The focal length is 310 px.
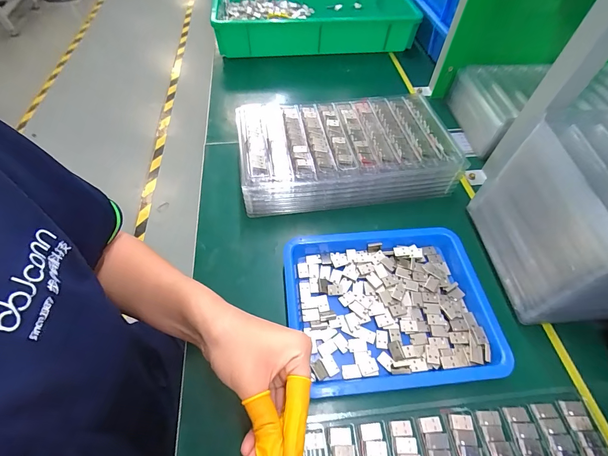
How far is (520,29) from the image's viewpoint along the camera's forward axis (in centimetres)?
54.5

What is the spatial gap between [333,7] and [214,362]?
96.5 cm

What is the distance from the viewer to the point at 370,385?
289 millimetres

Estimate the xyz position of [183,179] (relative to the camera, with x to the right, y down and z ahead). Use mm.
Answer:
(-1002, -408, 2585)

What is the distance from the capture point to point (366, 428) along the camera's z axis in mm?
282

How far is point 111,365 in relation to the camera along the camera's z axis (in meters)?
0.23

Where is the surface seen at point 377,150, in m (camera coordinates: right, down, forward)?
(0.100, -0.106, 0.423)

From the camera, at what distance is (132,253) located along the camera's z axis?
0.33 meters

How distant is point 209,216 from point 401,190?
0.875 ft

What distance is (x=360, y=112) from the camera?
0.47m

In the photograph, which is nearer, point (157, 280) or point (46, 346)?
point (46, 346)

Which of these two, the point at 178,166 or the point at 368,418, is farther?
the point at 178,166

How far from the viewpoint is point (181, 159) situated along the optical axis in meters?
2.71

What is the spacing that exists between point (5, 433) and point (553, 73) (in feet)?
1.83

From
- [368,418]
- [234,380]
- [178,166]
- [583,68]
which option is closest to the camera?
[234,380]

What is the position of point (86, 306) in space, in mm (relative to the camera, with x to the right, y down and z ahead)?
(-158, 57, 225)

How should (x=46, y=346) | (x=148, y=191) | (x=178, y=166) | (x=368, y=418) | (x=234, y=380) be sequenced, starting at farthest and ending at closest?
(x=178, y=166)
(x=148, y=191)
(x=368, y=418)
(x=234, y=380)
(x=46, y=346)

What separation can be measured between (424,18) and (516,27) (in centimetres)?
18.0

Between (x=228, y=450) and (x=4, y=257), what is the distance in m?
0.23

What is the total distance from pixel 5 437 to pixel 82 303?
0.09 m

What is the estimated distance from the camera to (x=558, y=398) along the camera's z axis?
301mm

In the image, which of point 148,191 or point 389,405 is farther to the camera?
point 148,191

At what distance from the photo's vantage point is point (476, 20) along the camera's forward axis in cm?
53.9
